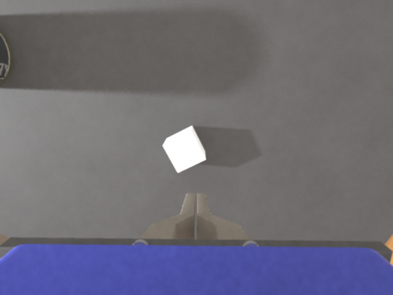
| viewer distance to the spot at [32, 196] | 27.2 cm |
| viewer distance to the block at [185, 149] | 22.5 cm |
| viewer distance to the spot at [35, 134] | 25.3 cm |
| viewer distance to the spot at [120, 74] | 23.7 cm |
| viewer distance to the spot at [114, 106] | 24.5 cm |
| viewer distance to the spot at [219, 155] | 25.8 cm |
